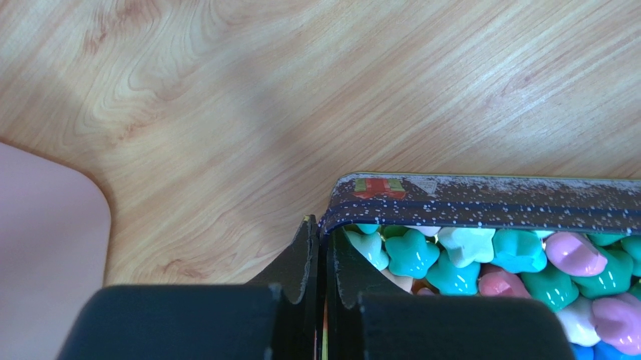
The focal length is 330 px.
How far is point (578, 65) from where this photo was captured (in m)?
0.127

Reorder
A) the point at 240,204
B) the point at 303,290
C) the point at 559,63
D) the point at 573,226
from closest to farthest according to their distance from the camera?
the point at 303,290
the point at 573,226
the point at 559,63
the point at 240,204

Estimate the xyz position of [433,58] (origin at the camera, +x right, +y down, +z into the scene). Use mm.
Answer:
(44, -51, 132)

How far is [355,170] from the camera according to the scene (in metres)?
0.150

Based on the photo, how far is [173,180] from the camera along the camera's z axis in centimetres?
16.3

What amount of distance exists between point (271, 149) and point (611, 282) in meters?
0.150

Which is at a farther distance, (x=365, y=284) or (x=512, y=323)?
(x=365, y=284)

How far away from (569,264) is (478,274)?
34 millimetres

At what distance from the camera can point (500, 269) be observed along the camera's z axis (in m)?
0.138

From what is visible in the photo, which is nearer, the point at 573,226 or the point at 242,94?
the point at 573,226

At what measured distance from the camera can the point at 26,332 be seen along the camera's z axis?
0.430 ft

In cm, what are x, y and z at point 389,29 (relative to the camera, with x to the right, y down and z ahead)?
(2.6, -6.2, 13.1)

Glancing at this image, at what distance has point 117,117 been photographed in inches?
6.14

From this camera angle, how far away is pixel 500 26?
0.413ft

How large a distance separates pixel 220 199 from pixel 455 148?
114mm

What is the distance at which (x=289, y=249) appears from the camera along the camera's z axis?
10.1 centimetres

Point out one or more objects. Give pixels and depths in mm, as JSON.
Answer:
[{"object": "tin", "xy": [482, 202], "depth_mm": 99}]

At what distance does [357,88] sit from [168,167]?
0.100m
